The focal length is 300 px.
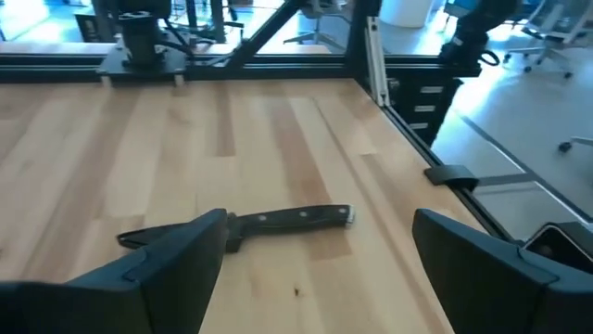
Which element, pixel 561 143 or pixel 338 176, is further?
pixel 561 143

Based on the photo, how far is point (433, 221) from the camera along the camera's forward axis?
94mm

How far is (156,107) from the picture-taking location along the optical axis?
422 millimetres

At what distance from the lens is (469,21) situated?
55.9 centimetres

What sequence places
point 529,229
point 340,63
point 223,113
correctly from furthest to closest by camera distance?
point 529,229 → point 340,63 → point 223,113

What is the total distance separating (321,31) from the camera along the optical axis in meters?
2.98

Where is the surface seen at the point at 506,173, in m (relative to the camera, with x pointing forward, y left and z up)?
(1.786, -1.247, -0.016)

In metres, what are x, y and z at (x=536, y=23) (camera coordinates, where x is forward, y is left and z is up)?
(3.261, -2.605, 1.606)

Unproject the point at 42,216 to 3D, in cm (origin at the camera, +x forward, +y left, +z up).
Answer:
(26.2, 22.6, -4.1)

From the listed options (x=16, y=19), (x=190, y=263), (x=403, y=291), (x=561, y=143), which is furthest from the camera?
(x=16, y=19)

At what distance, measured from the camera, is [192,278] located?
0.08m

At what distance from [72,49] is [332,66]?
0.46 m

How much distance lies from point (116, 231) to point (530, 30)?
440.0 centimetres

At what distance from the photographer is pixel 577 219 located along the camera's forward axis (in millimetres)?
1524

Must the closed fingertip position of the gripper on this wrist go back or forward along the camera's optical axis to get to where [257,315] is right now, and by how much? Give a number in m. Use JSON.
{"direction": "forward", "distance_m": 0.102}

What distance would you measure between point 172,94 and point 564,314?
489 mm

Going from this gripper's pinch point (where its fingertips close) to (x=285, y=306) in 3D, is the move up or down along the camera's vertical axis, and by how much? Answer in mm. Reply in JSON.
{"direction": "down", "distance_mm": 80}

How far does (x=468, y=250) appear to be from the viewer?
78mm

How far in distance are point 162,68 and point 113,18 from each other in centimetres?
8.8

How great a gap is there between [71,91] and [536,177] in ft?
7.27

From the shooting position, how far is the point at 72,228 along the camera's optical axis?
10.05 inches

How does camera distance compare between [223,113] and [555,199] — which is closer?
[223,113]

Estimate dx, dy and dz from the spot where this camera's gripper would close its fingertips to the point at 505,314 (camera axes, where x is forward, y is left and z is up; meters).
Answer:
(-0.043, -0.036, -0.013)

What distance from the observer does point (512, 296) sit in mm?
64

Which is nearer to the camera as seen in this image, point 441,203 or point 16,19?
point 441,203

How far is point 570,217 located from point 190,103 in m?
1.93

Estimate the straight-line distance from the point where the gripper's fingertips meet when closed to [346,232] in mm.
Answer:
174
